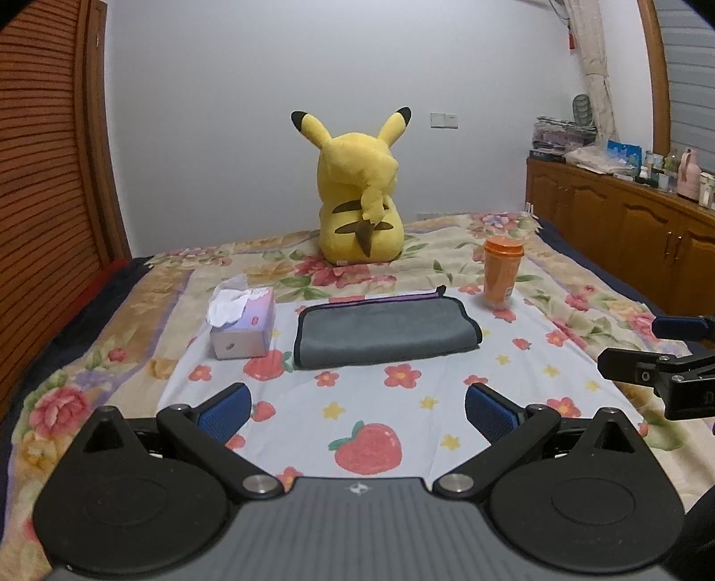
- d(the white flowered sheet seen at (x=402, y=411), the yellow plush toy seen at (x=360, y=201)): 60.4 centimetres
- d(the tissue box seen at (x=244, y=324), the surface at (x=297, y=248)): 57.2 centimetres
- d(the grey towel seen at (x=385, y=331), the orange cup seen at (x=503, y=273)): 25.7 centimetres
